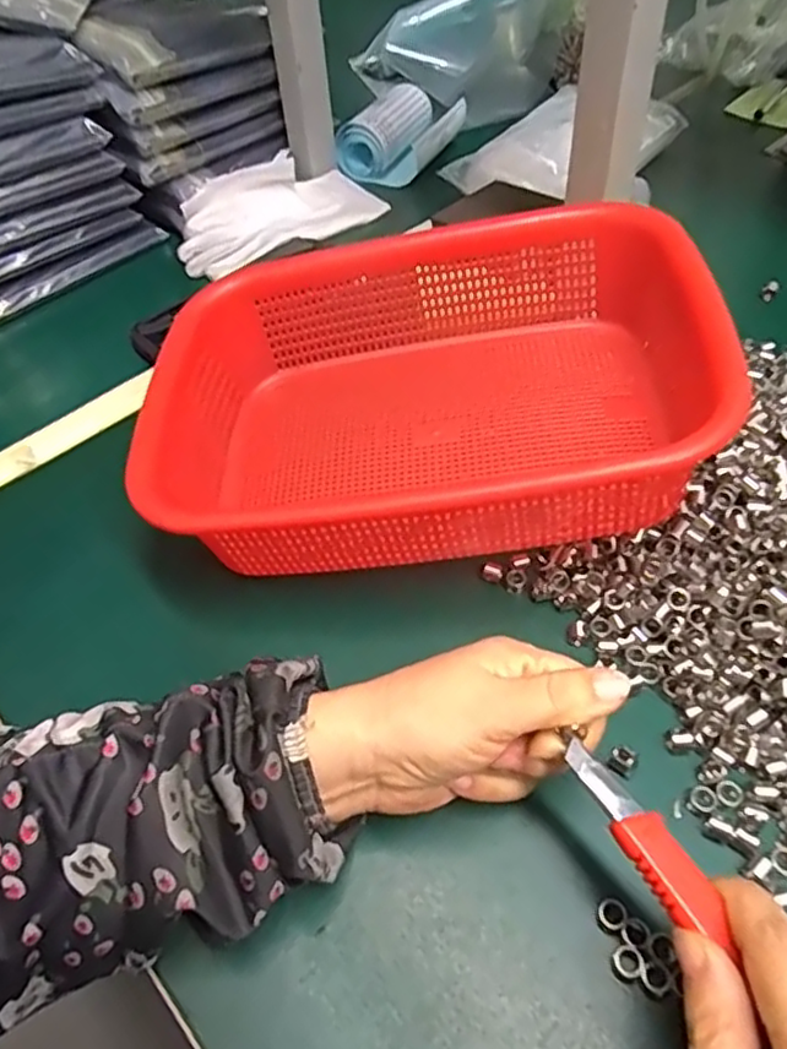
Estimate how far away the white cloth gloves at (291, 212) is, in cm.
61.4
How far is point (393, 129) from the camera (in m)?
0.651
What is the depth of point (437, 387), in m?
0.344
